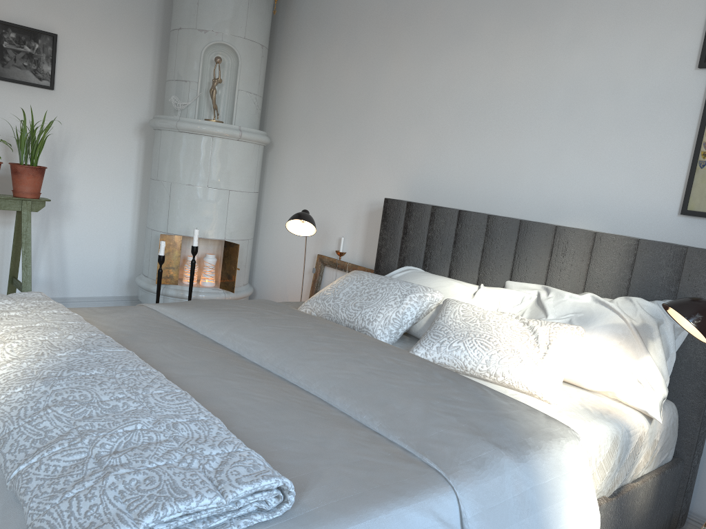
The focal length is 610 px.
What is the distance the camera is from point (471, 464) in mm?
1344

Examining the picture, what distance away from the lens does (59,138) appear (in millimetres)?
3846

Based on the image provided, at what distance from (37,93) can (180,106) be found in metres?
0.86

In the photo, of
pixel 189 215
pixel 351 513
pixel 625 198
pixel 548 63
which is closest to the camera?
pixel 351 513

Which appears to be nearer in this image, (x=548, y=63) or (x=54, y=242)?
(x=548, y=63)

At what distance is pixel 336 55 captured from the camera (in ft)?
12.3

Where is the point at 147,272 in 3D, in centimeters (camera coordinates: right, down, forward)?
(-133, -2, 396)

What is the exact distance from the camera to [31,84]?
12.0 ft

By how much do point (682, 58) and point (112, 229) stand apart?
11.4ft

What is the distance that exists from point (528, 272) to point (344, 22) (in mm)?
2045

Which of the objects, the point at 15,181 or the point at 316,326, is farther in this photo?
the point at 15,181

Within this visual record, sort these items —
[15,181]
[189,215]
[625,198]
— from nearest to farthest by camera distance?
[625,198] < [15,181] < [189,215]

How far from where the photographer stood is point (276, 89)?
13.8ft

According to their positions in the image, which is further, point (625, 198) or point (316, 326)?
point (625, 198)

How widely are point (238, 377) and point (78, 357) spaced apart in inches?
15.6

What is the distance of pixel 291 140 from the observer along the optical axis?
408cm

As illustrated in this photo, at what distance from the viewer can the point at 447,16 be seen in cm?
311

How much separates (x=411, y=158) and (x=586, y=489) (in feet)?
7.06

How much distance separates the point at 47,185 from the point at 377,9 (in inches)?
90.8

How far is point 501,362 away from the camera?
1931 mm

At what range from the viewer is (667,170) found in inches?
91.3

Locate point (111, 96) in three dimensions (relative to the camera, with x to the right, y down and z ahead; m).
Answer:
(-1.58, -1.18, 4.00)

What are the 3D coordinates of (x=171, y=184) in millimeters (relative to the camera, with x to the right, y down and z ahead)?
(-1123, -566, 3778)
